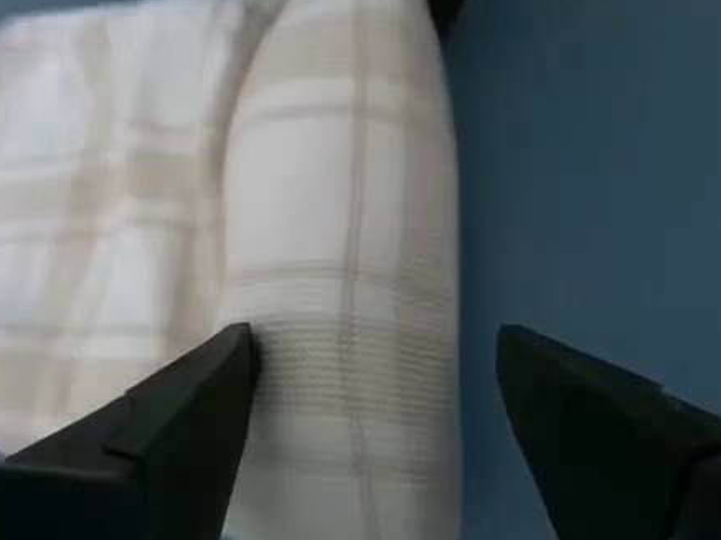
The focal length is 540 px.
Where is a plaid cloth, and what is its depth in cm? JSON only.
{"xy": [342, 169], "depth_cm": 11.8}
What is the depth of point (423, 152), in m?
0.123
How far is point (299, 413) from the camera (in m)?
0.108
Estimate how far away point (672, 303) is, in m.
0.150
